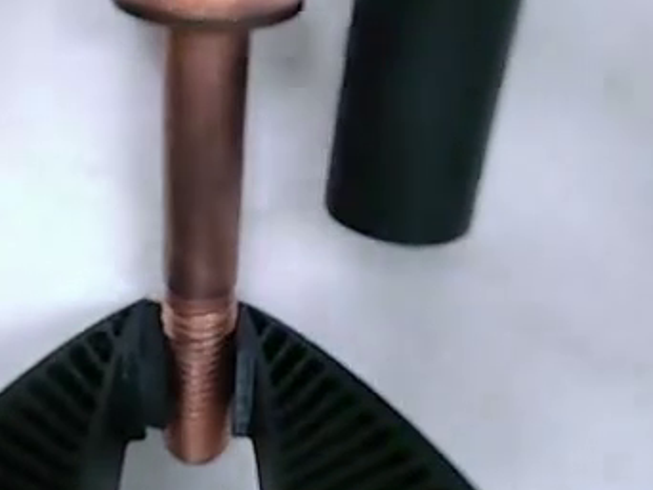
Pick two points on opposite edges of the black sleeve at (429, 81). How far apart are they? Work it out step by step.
Real size ≈ 1.7 cm
Endpoints: (345, 67), (499, 94)
Size in the image = sqrt((499 - 345)^2 + (94 - 67)^2) = 156 px
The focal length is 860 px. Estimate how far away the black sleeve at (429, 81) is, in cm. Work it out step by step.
Depth = focal length * real size / size in the image = 860 * 1.7 / 156 = 9.4 cm
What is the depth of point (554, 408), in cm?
13.0
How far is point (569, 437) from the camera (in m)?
0.132
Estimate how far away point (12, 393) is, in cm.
10.7
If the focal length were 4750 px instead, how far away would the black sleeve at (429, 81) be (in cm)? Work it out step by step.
Depth = focal length * real size / size in the image = 4750 * 1.7 / 156 = 51.8 cm
